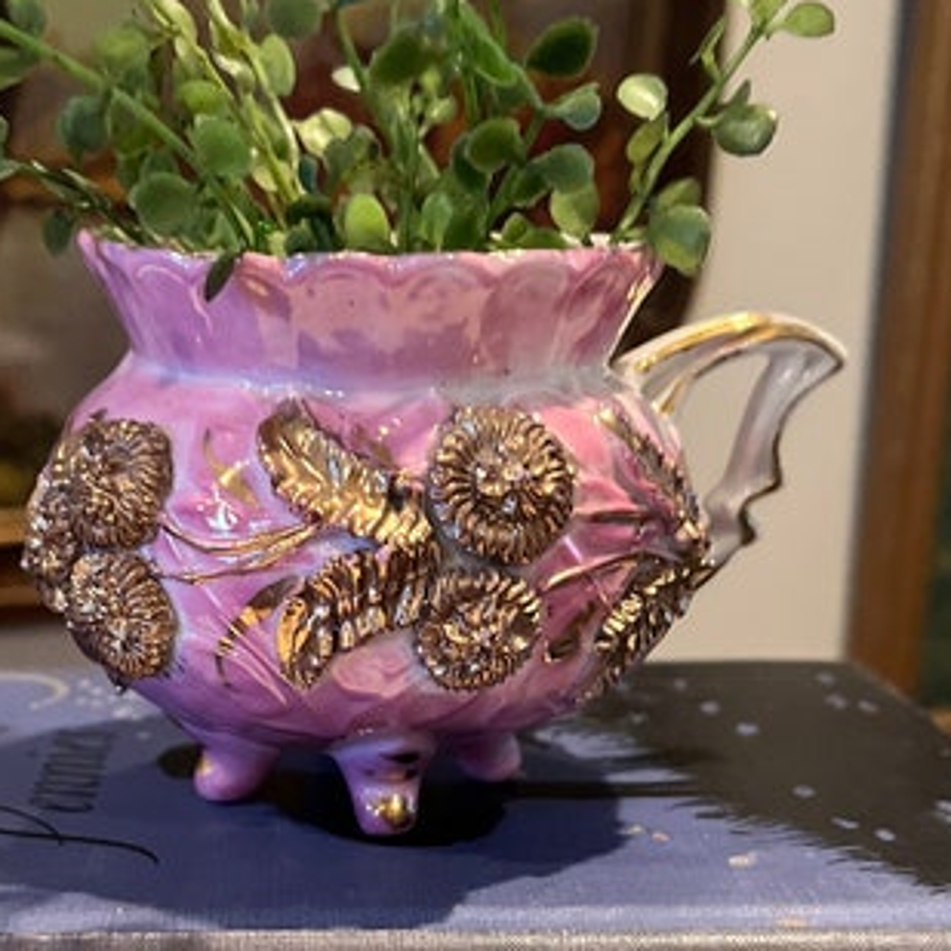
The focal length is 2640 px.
Query: Depth estimate for the green artificial plant, please. [centimeters]
Result: Around 35.4 centimetres.
Query: What is the maximum extent of the pink lusterware pitcher in centimeters?
Result: Approximately 10.6 centimetres.
